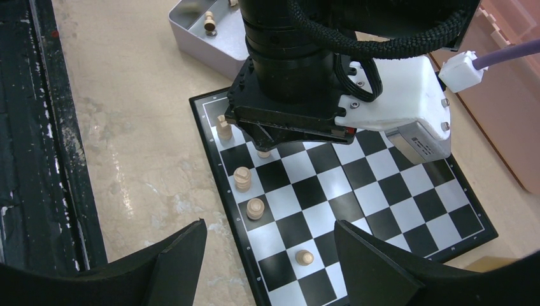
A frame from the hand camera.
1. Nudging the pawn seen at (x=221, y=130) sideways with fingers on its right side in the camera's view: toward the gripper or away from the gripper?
away from the gripper
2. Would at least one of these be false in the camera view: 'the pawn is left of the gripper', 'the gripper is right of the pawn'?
no
